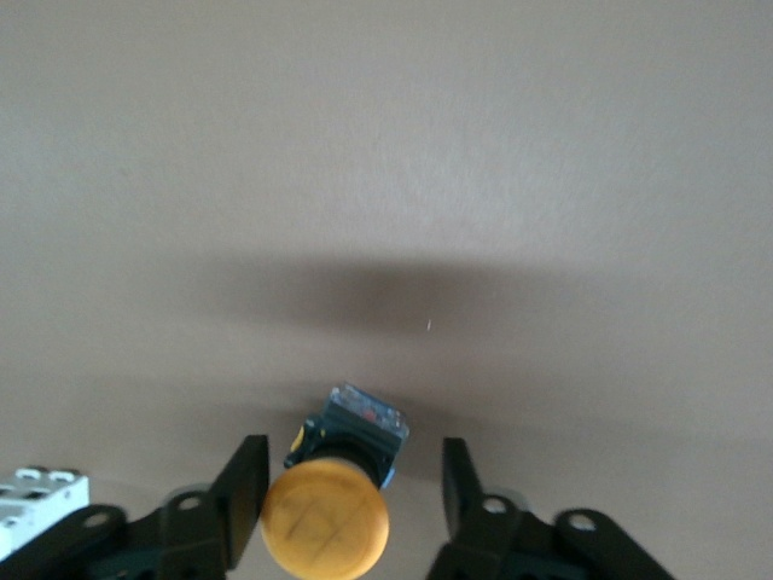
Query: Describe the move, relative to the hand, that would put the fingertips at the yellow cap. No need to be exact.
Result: left: 8 mm, down: 1 mm, back: 31 mm
